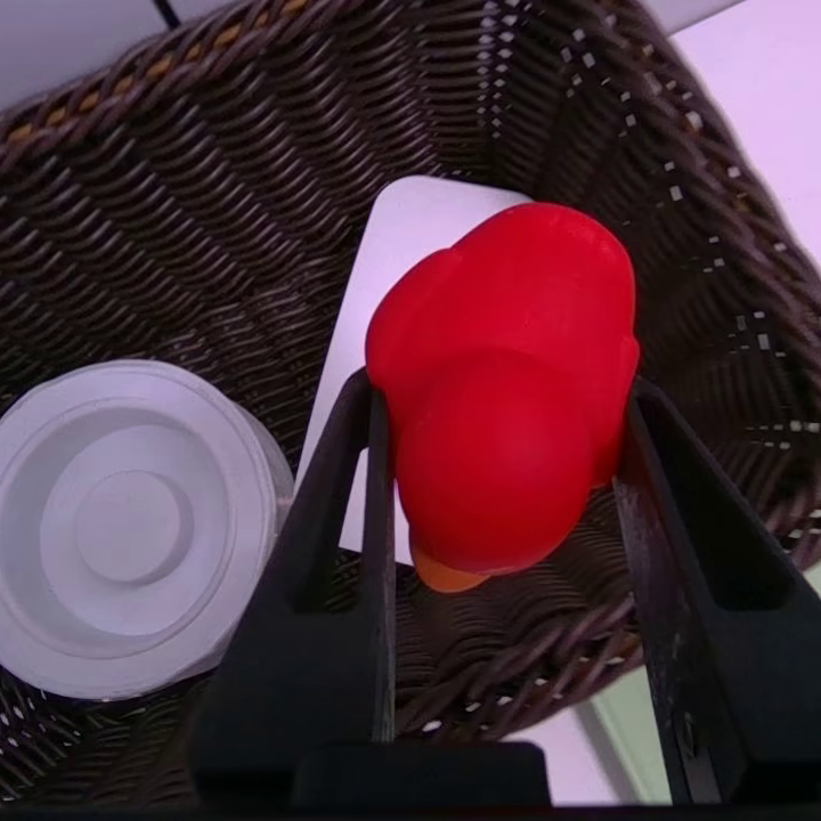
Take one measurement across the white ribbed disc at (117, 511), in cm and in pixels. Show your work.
Physical size ≈ 10.7 cm
Edge pixels: (31, 685), (188, 371)
Size in pixels = sqrt((188 - 31)^2 + (685 - 371)^2) = 351 px
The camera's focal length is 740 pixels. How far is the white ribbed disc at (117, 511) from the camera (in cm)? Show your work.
Depth = focal length * physical size / size in pixels = 740 * 10.7 / 351 = 22.6 cm
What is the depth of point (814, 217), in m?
0.29
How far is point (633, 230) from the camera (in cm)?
21.7
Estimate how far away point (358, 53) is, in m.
0.22
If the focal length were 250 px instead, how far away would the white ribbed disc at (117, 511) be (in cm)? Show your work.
Depth = focal length * physical size / size in pixels = 250 * 10.7 / 351 = 7.6 cm
